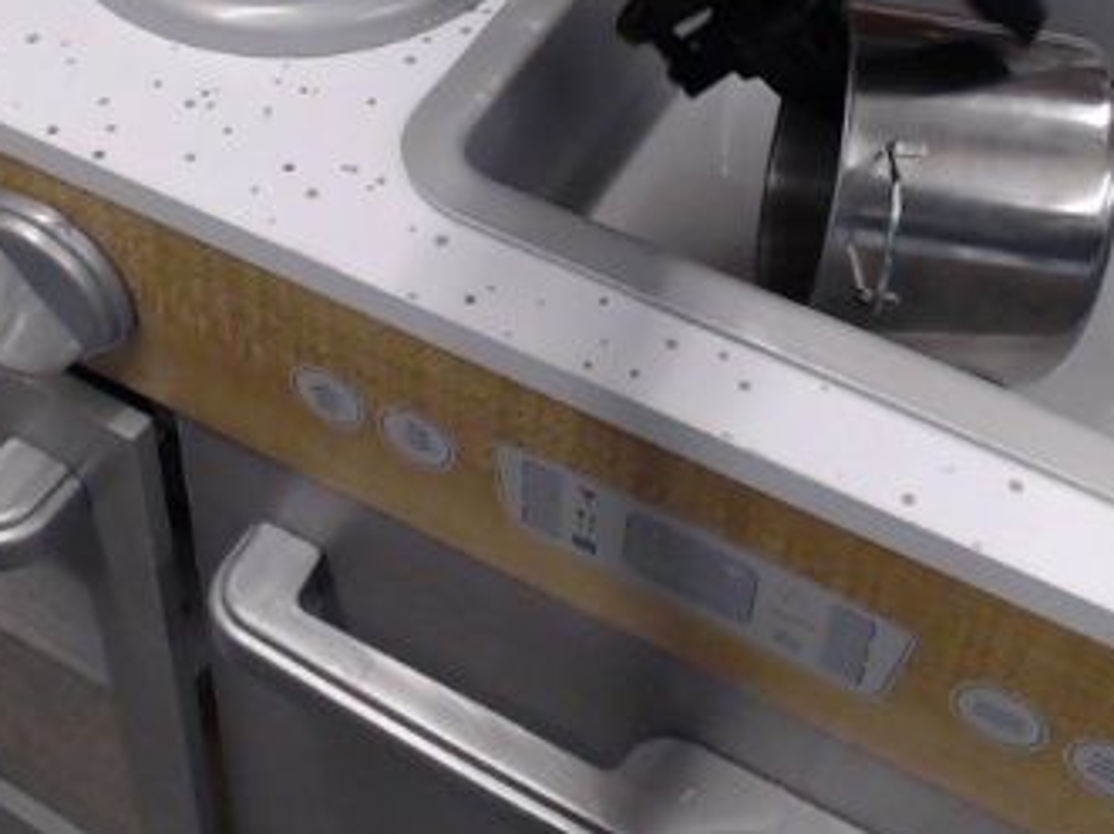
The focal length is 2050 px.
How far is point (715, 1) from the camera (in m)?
0.477
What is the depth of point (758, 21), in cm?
47.0
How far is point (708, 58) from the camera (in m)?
0.484
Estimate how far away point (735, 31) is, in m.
0.473
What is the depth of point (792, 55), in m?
0.474
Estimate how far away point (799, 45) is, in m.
0.472
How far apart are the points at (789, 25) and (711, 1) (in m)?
0.021
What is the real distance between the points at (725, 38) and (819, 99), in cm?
3.1
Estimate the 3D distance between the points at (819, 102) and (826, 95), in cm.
0.2
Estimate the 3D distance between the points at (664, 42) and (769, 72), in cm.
2.5
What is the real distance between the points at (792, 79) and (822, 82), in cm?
0.8
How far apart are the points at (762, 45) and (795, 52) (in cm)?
0.9
